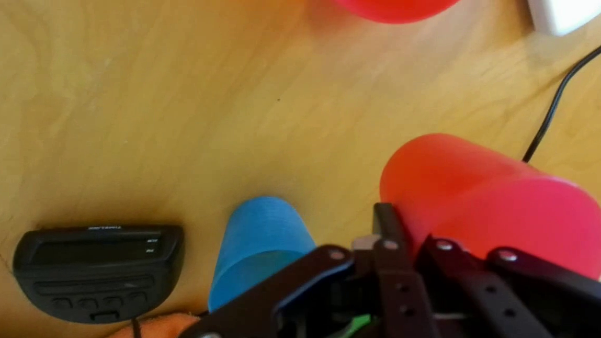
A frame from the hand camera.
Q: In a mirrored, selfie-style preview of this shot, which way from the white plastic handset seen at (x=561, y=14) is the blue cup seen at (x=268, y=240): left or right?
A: Right.
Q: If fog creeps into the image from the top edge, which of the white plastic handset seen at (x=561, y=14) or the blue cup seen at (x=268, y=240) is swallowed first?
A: The white plastic handset.
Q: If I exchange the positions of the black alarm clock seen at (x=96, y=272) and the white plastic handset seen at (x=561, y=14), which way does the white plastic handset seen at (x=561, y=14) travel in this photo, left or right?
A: Left.
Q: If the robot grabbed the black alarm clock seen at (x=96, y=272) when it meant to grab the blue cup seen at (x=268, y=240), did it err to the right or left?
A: Left.
